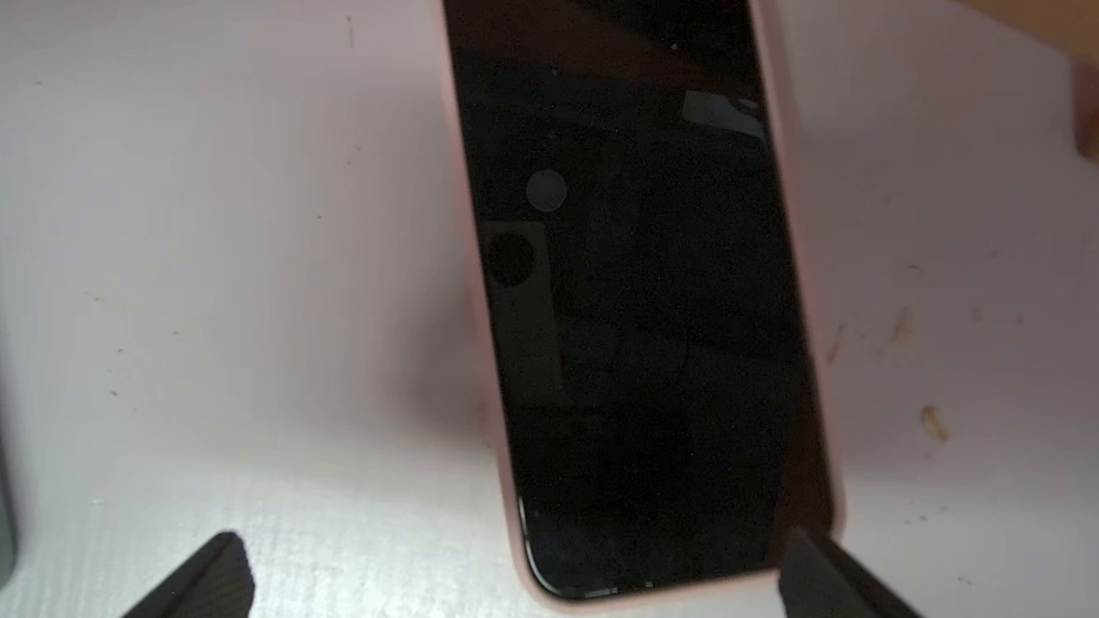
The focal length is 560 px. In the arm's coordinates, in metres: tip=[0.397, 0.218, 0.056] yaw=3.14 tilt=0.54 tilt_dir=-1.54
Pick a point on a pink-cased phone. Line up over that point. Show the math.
Pink-cased phone: at (814, 502)
Where the gripper would land: (513, 493)
Offset right in the image ≈ 0.070 m
Offset up in the image ≈ -0.001 m
Image right, in the arm's axes = (cos(yaw), sin(yaw)) = (cos(3.14), sin(3.14)) = (-1.000, 0.002)
Image up, in the arm's axes = (-sin(yaw), cos(yaw)) = (-0.002, -1.000)
Move = offset right * image right + offset up * image up = 0.070 * (-1.000, 0.002) + (-0.001) * (-0.002, -1.000) = (-0.070, 0.001) m
Goal = tip + move = (0.397, 0.218) + (-0.070, 0.001) = (0.327, 0.219) m
Distance to move = sqrt((-0.070)^2 + 0.001^2) = 0.070 m
Already lined up (within 0.02 m)? 0.070 >= 0.02, so no
